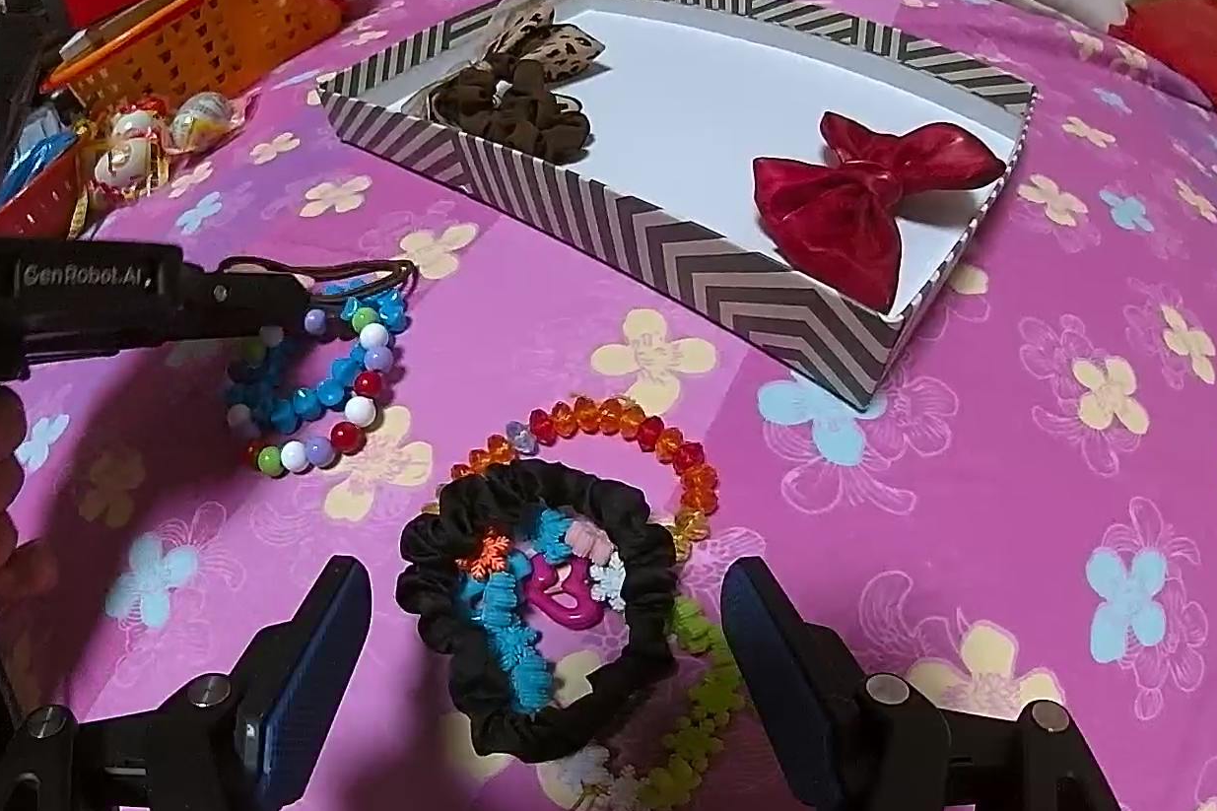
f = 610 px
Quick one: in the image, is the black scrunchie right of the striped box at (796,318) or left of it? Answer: left
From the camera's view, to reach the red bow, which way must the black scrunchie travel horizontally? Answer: right
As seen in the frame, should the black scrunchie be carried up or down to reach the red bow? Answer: up
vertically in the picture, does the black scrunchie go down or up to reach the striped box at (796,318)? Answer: up
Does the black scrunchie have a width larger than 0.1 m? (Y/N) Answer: N
